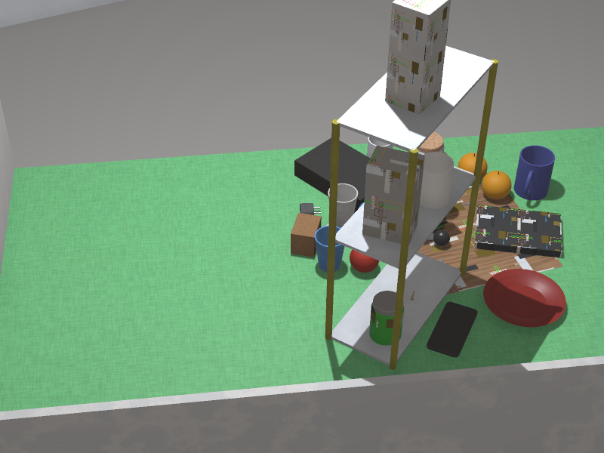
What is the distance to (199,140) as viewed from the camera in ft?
13.314

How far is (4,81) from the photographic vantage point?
435.0cm

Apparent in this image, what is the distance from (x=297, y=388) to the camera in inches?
78.79

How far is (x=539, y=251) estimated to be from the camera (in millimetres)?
2443

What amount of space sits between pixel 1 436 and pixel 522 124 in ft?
8.964

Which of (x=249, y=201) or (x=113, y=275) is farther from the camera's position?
(x=249, y=201)

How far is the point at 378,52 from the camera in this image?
14.901ft

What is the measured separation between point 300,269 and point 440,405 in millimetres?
508

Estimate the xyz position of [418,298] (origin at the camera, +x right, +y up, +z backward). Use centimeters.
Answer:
(26.1, -16.1, -233.3)

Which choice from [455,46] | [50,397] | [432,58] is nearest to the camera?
[432,58]

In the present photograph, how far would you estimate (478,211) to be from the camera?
8.335ft

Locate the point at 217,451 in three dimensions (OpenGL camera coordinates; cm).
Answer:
(-16.8, -44.9, -208.4)

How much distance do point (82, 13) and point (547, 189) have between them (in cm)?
284.2

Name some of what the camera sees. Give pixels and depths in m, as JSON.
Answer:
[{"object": "ball", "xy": [441, 238], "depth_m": 2.447}, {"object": "box", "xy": [305, 234], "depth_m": 2.407}]

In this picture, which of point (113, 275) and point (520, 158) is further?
point (520, 158)

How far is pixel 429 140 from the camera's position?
2593 mm

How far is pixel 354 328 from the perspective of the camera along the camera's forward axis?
7.431 feet

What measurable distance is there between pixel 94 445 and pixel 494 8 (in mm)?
3409
